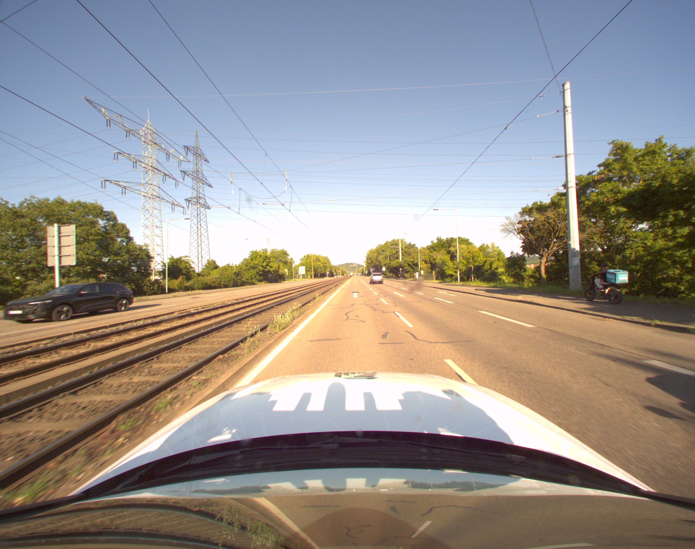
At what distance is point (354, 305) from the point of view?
12346 mm

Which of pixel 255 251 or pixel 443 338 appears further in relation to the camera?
pixel 255 251

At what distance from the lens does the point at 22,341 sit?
716 cm

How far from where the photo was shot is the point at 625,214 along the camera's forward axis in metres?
9.46

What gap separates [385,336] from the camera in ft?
20.5

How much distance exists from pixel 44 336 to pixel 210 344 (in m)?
5.78

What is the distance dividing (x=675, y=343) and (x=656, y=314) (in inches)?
140

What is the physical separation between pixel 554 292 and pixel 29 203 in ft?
140

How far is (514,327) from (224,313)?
1100cm

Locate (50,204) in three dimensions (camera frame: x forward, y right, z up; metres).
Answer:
(25.49, -29.57, 6.59)

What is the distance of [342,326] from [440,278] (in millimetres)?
36491

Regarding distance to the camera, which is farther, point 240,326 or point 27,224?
point 27,224

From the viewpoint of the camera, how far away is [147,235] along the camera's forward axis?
169ft

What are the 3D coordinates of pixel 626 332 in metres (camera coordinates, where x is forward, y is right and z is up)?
(6.27, 6.62, -1.42)

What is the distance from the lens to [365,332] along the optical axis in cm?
677

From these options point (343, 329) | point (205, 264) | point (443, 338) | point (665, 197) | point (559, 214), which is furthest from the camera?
point (205, 264)

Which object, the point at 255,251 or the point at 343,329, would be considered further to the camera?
the point at 255,251

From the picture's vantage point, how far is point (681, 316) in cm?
732

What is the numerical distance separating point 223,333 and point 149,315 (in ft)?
22.5

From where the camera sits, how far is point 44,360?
18.7ft

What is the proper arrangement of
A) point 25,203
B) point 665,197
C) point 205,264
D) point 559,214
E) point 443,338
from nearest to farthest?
point 443,338, point 665,197, point 559,214, point 25,203, point 205,264

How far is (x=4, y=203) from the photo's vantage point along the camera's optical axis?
76.9 feet

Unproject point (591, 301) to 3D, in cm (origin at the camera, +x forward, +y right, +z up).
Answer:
(1094, 1006, -117)
